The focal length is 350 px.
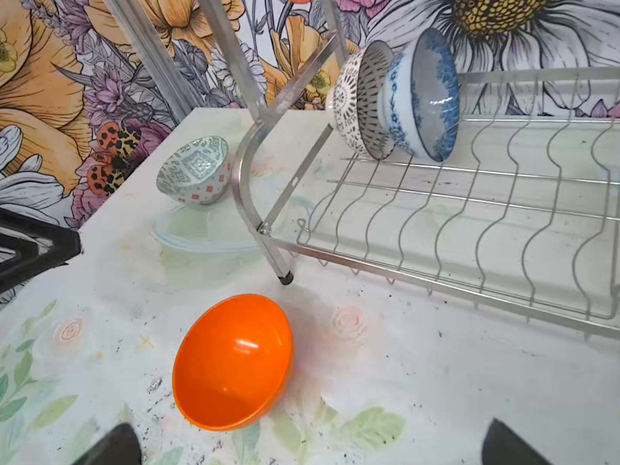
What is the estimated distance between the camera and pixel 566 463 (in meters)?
0.231

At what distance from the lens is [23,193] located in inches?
23.46

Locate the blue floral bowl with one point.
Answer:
(423, 96)

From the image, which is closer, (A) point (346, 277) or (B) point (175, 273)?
(A) point (346, 277)

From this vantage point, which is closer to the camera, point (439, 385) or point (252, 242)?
point (439, 385)

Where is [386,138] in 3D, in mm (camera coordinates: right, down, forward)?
(88, -99, 402)

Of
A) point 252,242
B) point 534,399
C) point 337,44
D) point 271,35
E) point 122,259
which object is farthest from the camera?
point 271,35

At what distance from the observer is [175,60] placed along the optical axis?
744 millimetres

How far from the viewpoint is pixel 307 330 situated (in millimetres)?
357

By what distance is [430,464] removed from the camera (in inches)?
10.01

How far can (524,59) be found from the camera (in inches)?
16.56

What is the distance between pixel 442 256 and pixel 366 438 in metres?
0.179

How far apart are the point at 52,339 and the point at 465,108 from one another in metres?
0.645

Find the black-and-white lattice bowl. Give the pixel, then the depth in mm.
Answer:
(353, 107), 345 mm

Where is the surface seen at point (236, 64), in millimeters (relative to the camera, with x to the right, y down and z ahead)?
(-61, -130, 292)

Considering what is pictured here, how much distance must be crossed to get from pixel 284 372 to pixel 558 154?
0.365 metres

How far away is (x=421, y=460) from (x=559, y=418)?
4.03 inches

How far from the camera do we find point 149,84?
74.6 centimetres

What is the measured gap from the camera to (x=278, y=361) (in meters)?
0.321

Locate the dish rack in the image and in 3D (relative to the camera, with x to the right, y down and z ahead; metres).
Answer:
(493, 215), at (0.193, -0.016, 0.367)
